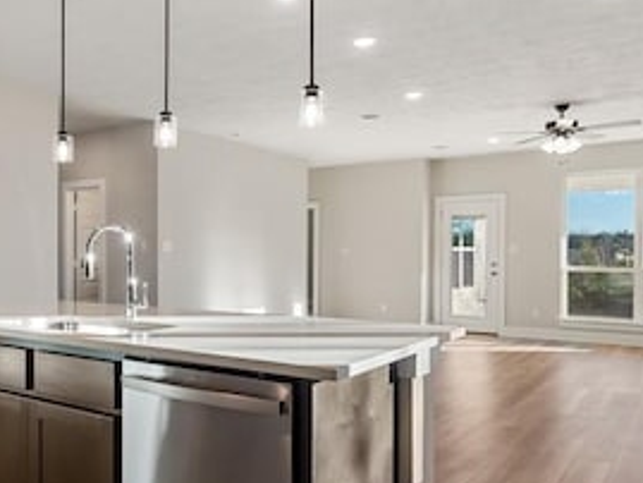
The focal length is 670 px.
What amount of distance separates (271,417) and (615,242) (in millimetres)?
9044

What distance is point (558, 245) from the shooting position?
33.3 feet

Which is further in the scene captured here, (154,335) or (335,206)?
(335,206)

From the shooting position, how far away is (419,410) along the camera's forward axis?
224cm

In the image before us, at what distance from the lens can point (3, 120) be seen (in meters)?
5.10

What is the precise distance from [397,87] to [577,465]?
3424mm

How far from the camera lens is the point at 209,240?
7.98m

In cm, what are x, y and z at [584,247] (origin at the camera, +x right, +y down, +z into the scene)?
(337, 10, 1011)

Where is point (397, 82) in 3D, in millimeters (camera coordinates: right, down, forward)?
(580, -1346, 6046)

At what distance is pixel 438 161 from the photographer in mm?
11016

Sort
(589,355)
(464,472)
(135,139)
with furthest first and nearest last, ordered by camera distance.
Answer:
(589,355) → (135,139) → (464,472)

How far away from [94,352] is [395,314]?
883 centimetres

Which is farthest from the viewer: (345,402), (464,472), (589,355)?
(589,355)

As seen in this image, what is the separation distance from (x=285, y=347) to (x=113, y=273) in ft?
18.8

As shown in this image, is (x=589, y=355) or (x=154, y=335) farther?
(x=589, y=355)

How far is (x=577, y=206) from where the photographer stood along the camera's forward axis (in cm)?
1014

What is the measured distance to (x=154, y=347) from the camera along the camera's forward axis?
189 cm

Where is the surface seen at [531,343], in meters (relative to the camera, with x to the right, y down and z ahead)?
(2.63, 1.36, 9.69)

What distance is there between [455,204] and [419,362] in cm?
880

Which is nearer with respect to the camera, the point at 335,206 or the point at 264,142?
the point at 264,142

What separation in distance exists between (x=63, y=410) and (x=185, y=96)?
4457mm

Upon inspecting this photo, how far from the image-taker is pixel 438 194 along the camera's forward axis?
10951mm

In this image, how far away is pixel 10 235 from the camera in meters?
5.12
